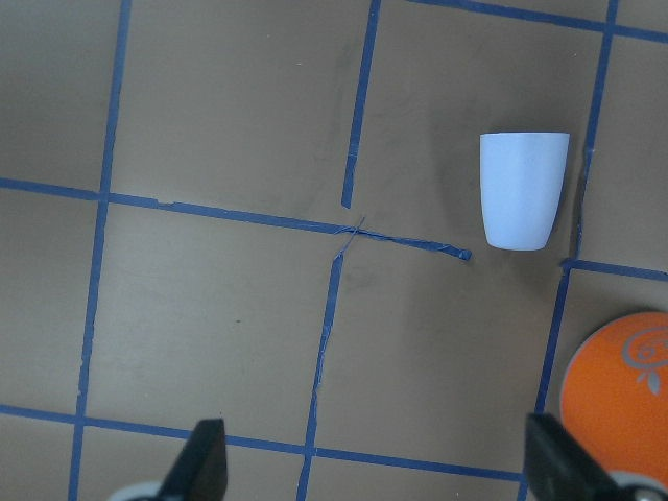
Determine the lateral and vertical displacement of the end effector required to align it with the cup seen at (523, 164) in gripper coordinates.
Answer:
Aligning the claw with the cup seen at (523, 164) in the gripper frame takes 15.1 cm to the right and 10.7 cm up.
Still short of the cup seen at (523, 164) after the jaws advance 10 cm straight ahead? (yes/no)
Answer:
yes
